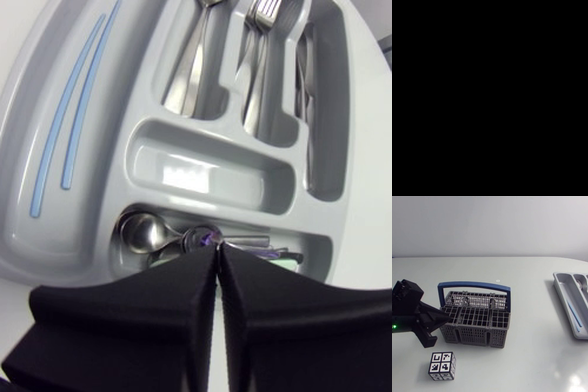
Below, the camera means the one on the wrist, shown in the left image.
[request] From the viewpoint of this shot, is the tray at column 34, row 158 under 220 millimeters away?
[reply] yes
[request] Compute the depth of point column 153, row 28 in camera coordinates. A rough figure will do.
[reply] 16 centimeters
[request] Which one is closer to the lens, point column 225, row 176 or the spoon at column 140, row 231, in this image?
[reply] the spoon at column 140, row 231
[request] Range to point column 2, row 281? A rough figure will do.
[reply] 15 centimeters
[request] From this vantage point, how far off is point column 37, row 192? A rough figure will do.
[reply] 16 centimeters
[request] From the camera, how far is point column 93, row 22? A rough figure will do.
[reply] 19 centimeters
